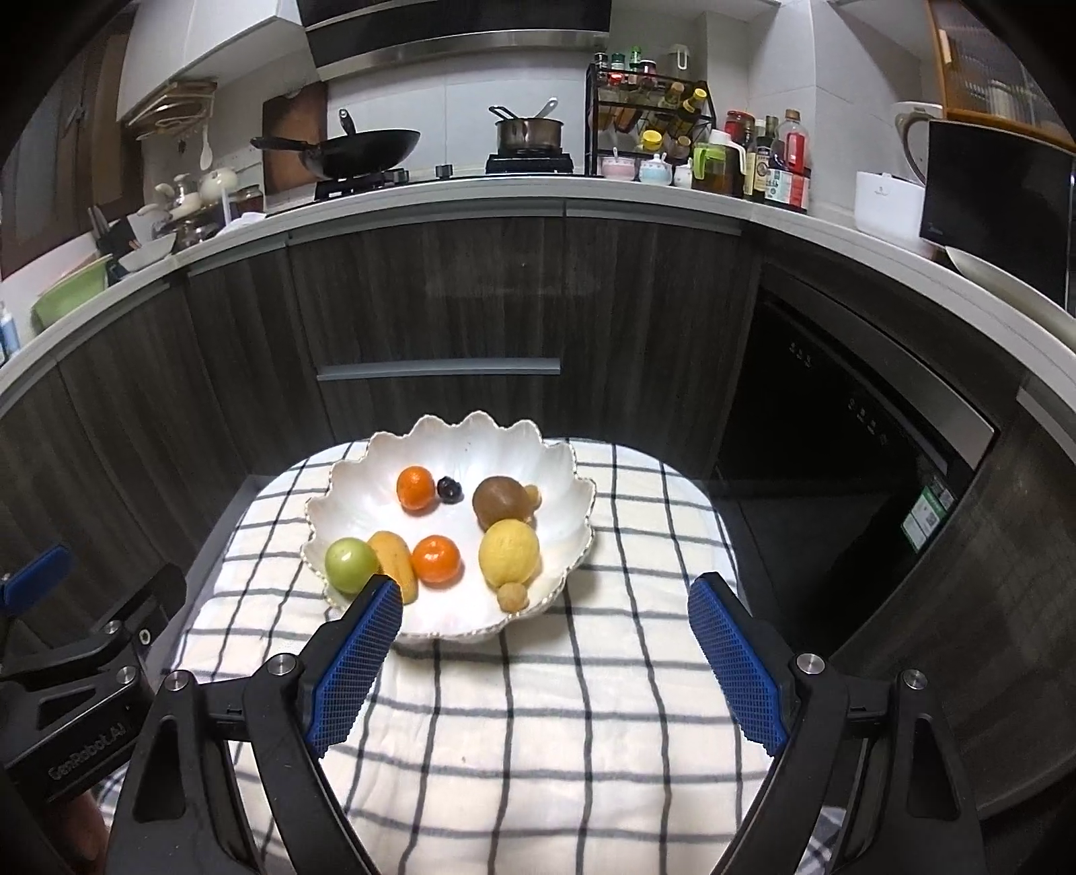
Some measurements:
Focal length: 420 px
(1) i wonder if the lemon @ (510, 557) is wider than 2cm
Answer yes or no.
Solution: Yes
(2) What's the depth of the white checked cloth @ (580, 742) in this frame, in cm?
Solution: 26.6cm, roughly.
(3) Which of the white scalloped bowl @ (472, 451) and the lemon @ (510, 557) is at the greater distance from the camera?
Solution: Looks like the white scalloped bowl.
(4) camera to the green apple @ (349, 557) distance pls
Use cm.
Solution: The green apple @ (349, 557) sits about 31.2cm away.
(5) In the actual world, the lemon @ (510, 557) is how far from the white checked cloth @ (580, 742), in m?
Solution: Somewhere around 0.167m.
